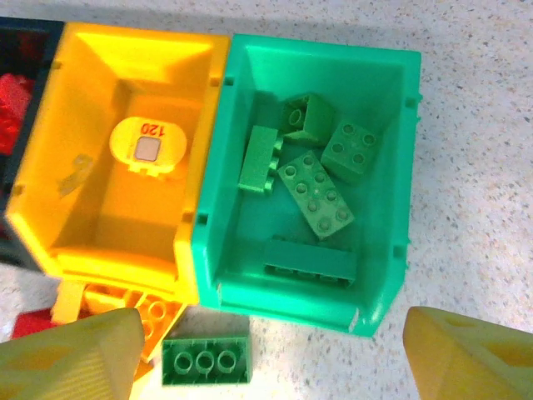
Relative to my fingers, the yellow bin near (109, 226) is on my left.
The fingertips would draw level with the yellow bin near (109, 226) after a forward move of 6.6 in.
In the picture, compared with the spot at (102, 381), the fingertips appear higher.
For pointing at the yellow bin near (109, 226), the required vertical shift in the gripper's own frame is down.
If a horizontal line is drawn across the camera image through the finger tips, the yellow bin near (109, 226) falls above it.
